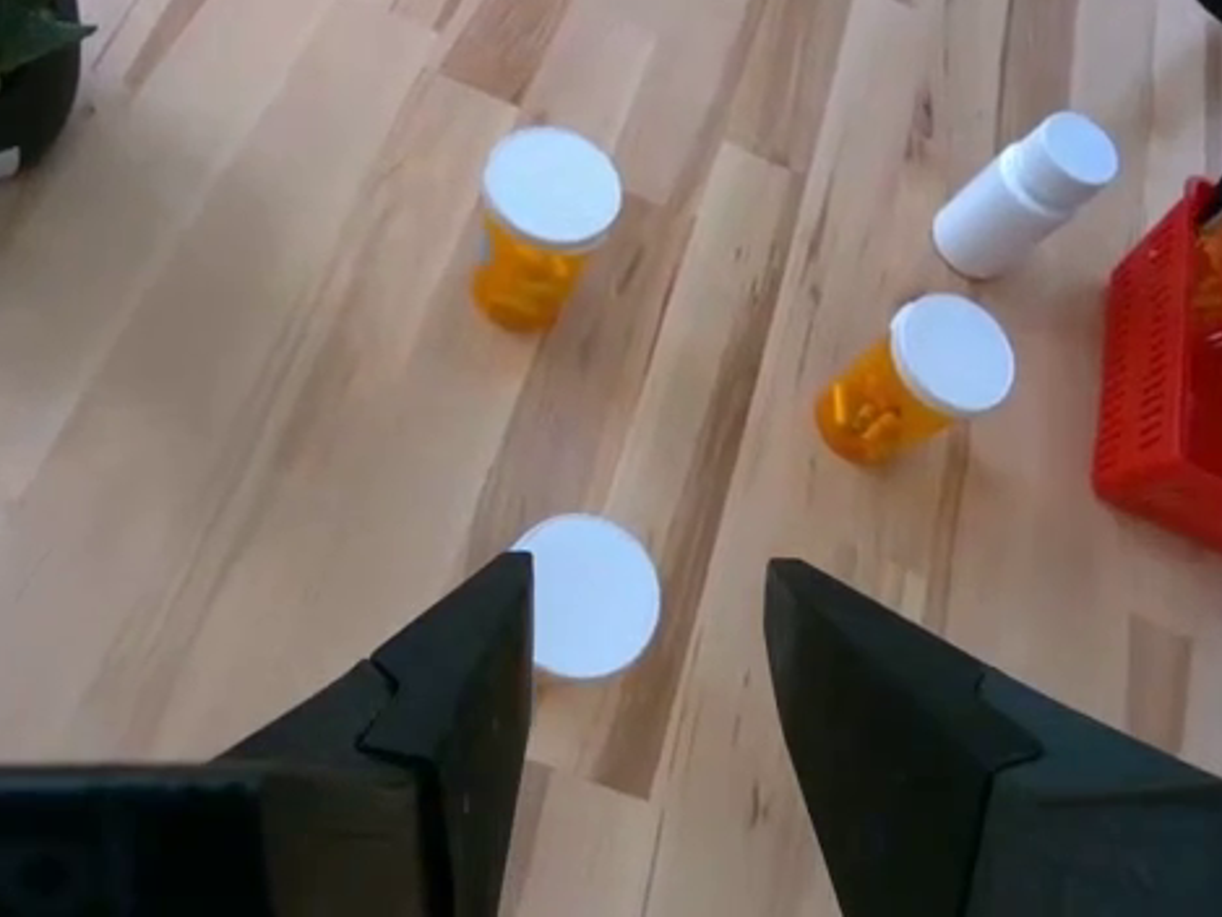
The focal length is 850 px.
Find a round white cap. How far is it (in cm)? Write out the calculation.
Position in the image: (553, 175)
Edges: (490, 155), (616, 218)
Span in pixels = √((616 - 490)² + (218 - 155)²) = 141 px
Real span ≈ 4.5 cm
Depth = focal length × real span / span in pixels = 850 × 4.5 / 141 = 27.1 cm
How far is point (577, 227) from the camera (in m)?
0.27
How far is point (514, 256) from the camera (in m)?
0.28
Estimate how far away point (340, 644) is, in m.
0.27
